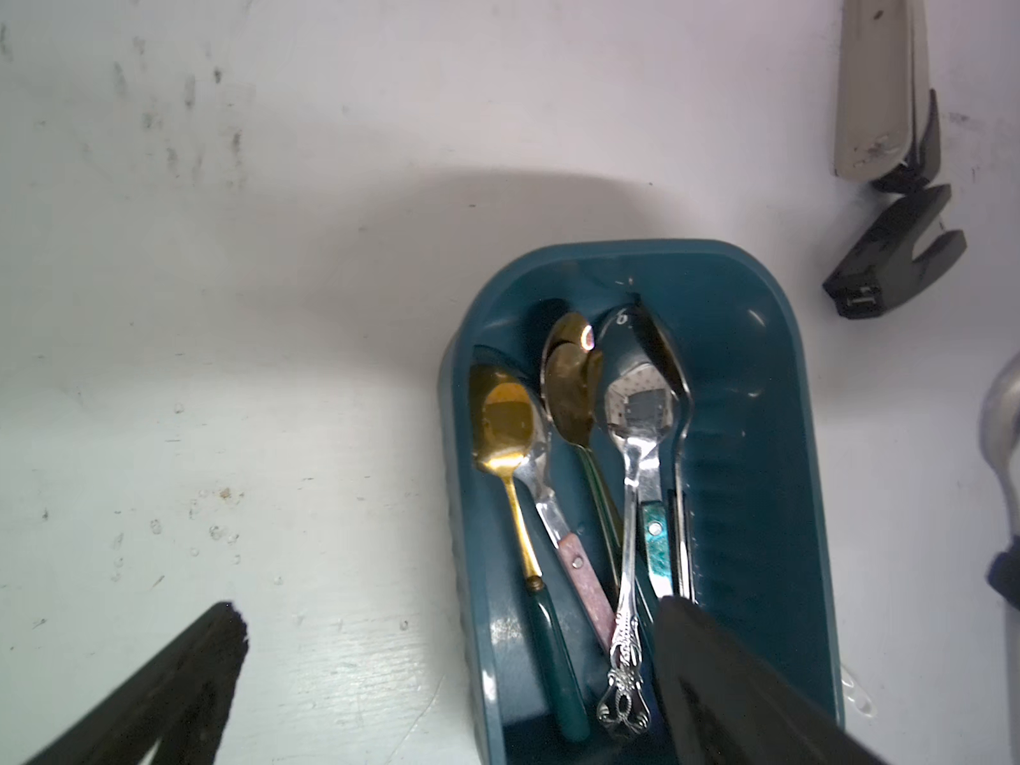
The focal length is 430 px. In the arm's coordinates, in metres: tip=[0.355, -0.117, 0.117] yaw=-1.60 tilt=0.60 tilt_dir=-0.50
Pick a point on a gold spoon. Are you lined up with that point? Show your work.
Gold spoon: at (500, 405)
Going straight down, the gripper lands at: (383, 507)
Error right in the picture ~ 0.052 m
Error up in the picture ~ 0.045 m
Picture right, in the arm's axes = (cos(yaw), sin(yaw)) = (cos(-1.60), sin(-1.60)) = (-0.029, -1.000)
Picture up, in the arm's axes = (-sin(yaw), cos(yaw)) = (1.000, -0.029)
Move = error right * picture right + error up * picture up = 0.052 * (-0.029, -1.000) + 0.045 * (1.000, -0.029) = (0.043, -0.053) m
New position = tip + move = (0.355, -0.117) + (0.043, -0.053) = (0.398, -0.170) m
Length of the move = sqrt(0.043**2 + (-0.053)**2) = 0.068 m
Lined up (within 0.02 m)? 0.068 >= 0.02, so no
